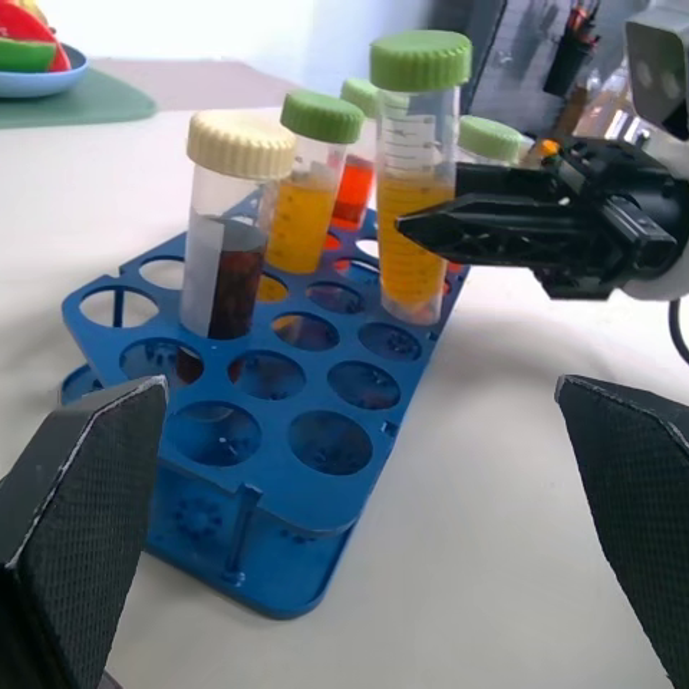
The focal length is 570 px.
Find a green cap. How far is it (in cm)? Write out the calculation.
Pixel: (412, 61)
Edge pixels: (371, 61), (470, 61)
Apparent size = 470 - 371 = 99 px
Real size ≈ 3.4 cm
Depth = focal length × real size / apparent size = 570 × 3.4 / 99 = 19.6 cm
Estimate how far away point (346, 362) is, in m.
0.217
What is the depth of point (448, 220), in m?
0.211
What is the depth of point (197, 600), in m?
0.176
